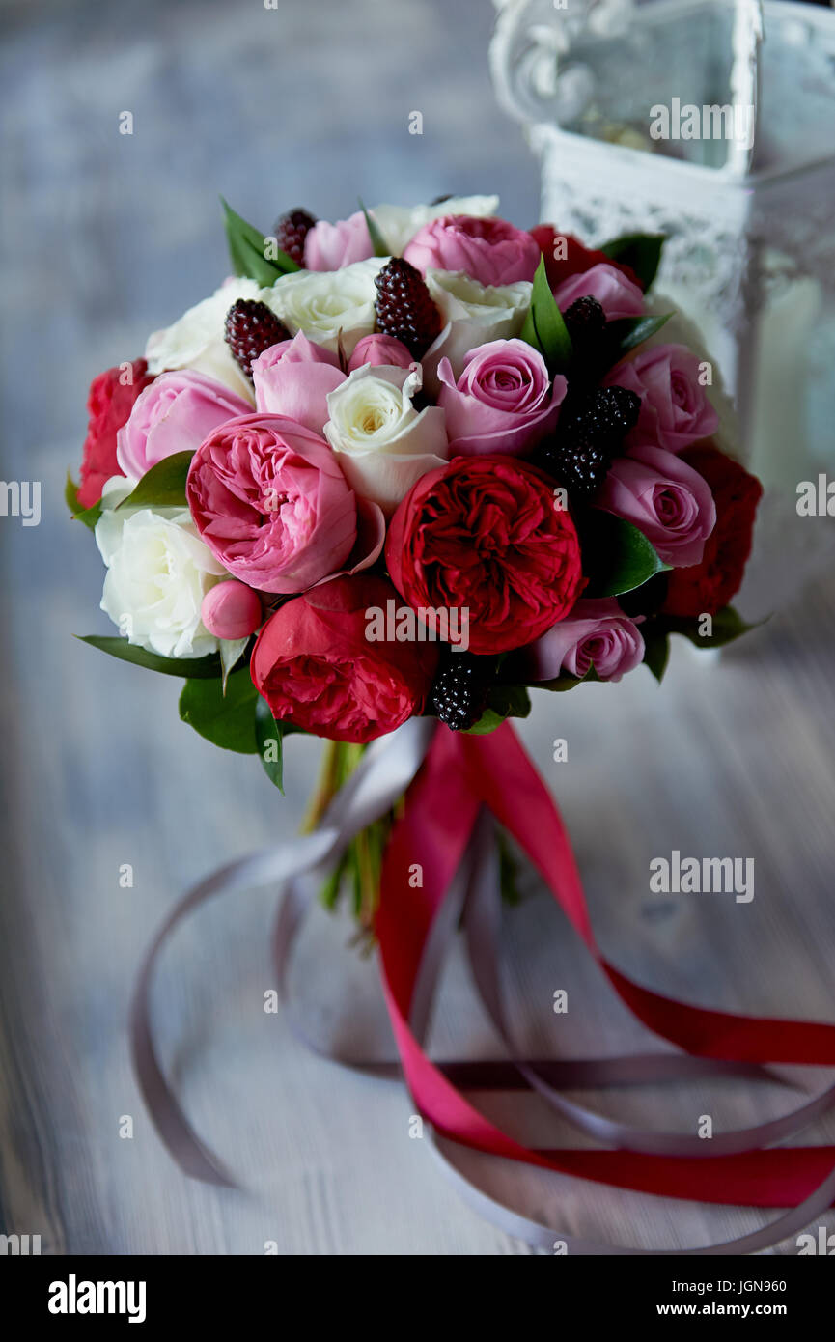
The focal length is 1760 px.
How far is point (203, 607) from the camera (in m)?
0.65
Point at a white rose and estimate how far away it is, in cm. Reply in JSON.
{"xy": [156, 574], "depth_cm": 65.9}
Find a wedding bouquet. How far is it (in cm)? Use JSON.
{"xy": [411, 481], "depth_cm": 63.7}
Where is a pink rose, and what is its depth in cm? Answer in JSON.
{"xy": [271, 502], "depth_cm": 61.8}
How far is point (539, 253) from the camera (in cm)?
70.5
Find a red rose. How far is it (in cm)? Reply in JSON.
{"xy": [487, 549], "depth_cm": 63.3}
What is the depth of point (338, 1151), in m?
0.77
